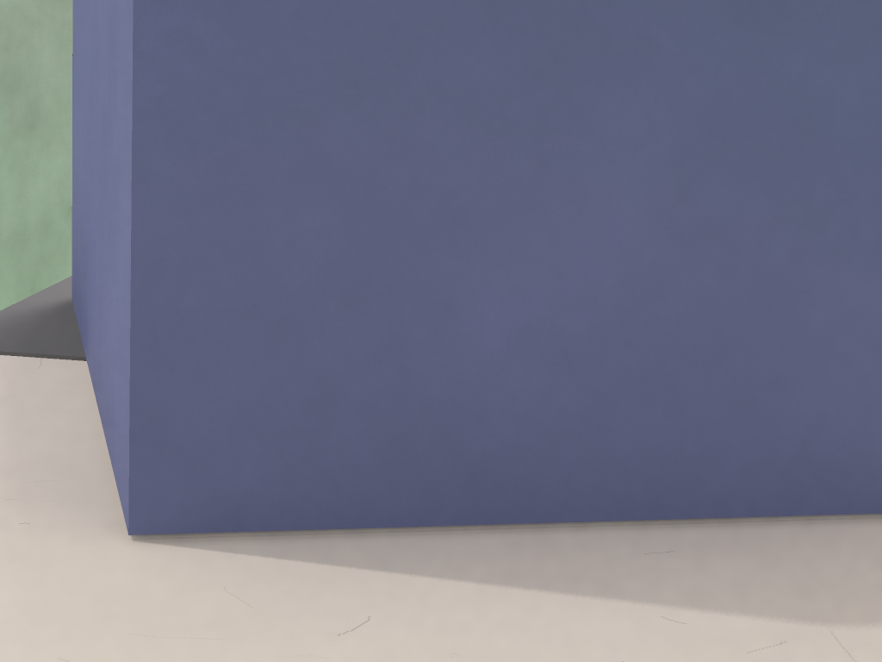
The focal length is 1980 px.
deeper object, the point at (565, 421) vs the point at (23, 117): point at (23, 117)
sensor-to-point at (420, 471) distance (mm): 598
the point at (314, 152) camera distance (mm): 572
the point at (468, 57) to the point at (652, 616) straight line (mm): 169
the point at (468, 57) distance to camera (mm): 576
the point at (697, 351) depth estimate (mm): 610
